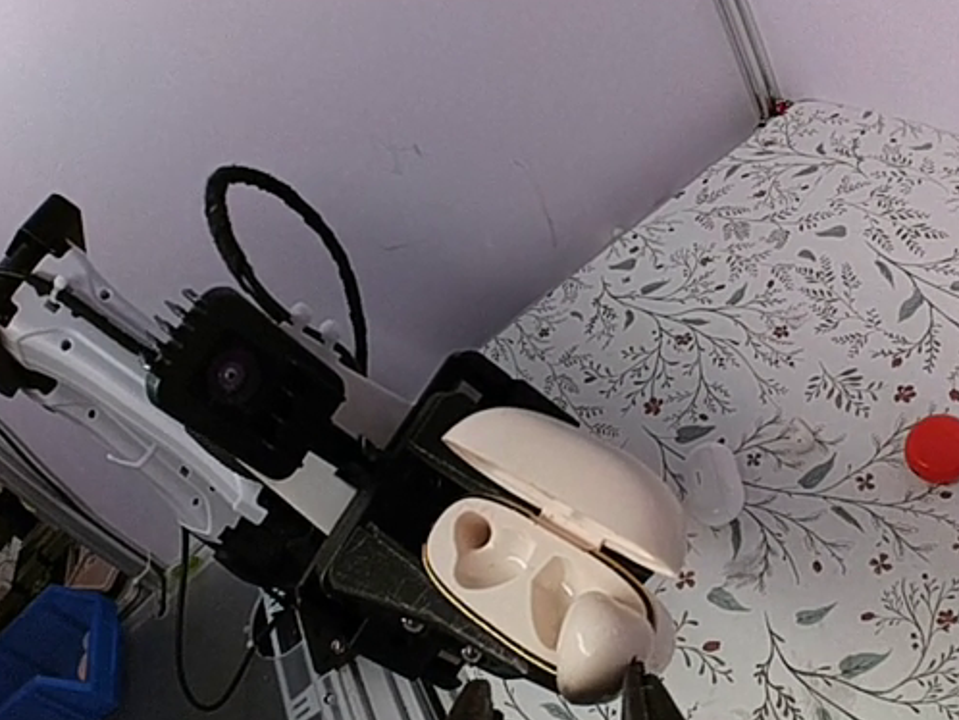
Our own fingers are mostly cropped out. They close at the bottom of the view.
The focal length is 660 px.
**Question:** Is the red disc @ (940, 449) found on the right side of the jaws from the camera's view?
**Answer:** yes

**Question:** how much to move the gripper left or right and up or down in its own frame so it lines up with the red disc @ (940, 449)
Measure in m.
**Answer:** In the tool frame, pointing the fingers straight at the red disc @ (940, 449) calls for a shift of 0.255 m right and 0.121 m down.

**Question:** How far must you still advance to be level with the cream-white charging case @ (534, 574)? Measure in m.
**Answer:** Measured along the approach axis, the fingertips are short of the cream-white charging case @ (534, 574) by 0.027 m.

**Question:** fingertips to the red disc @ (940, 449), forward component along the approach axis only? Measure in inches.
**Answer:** Only counting the approach direction, the red disc @ (940, 449) is forward of the fingertip plane by 10.0 in.

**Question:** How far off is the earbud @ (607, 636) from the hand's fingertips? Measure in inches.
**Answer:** Measured at the fingertips, my distance to the earbud @ (607, 636) is 0.5 in.

